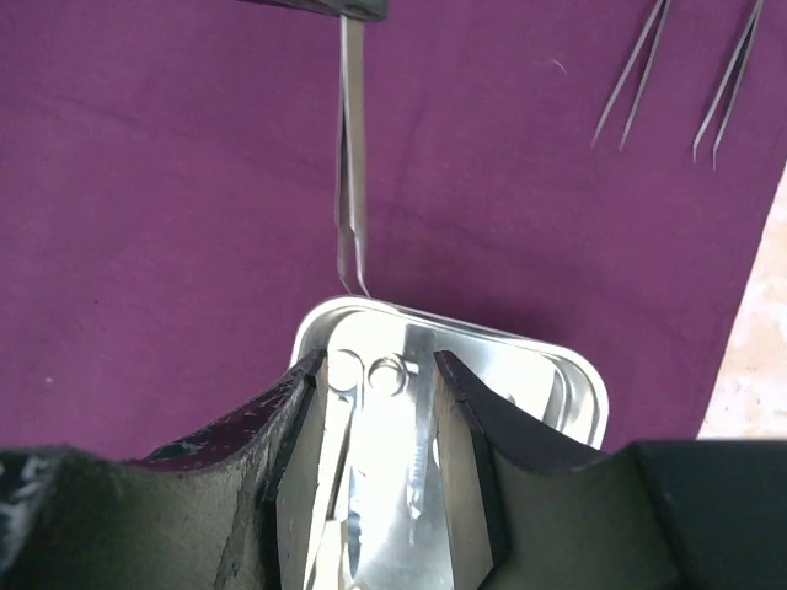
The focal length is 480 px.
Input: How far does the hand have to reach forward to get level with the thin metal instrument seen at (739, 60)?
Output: 19.9 centimeters
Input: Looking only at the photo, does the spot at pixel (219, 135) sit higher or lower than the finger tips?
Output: higher
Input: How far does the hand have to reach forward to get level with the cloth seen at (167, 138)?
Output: 19.1 centimeters
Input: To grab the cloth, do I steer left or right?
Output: left
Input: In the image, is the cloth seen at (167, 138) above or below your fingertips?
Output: above
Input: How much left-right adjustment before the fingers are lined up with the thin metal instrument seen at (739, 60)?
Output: right by 20.2 centimeters
